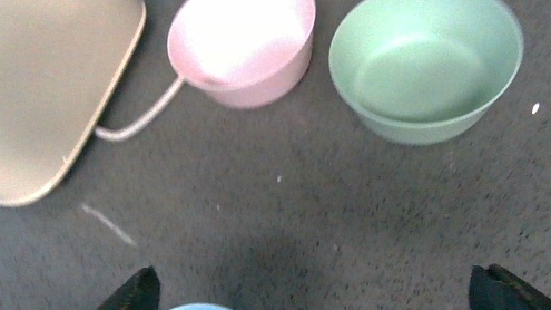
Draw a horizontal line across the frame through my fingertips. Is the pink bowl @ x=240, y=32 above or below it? above
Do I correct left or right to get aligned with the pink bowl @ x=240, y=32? left
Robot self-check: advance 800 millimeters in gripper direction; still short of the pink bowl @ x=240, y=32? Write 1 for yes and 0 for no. 0
